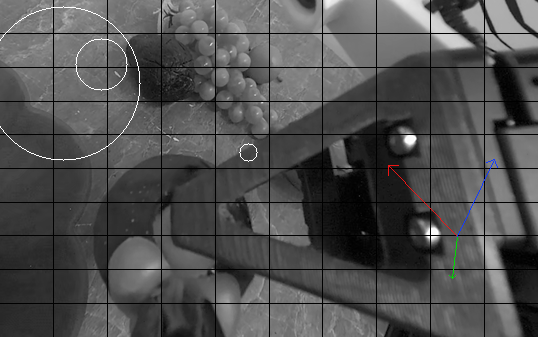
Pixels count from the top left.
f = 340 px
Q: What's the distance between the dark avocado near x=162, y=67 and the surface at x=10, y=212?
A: The distance is about 16.3 cm.
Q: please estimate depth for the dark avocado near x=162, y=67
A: Depth: 28.6 cm.
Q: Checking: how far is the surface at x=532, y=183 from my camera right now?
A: Estimated at 9.9 cm.
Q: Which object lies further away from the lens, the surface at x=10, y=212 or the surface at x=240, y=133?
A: The surface at x=240, y=133 is more distant.
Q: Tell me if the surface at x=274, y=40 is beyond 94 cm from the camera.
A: no
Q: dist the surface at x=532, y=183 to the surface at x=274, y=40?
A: They're about 43.2 cm apart.
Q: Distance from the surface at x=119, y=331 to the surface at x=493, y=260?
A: Approximately 20.7 cm.
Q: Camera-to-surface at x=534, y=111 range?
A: Roughly 10.1 cm.
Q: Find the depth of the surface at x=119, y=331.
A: About 21.8 cm from the camera.
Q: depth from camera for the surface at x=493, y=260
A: Roughly 9.5 cm.
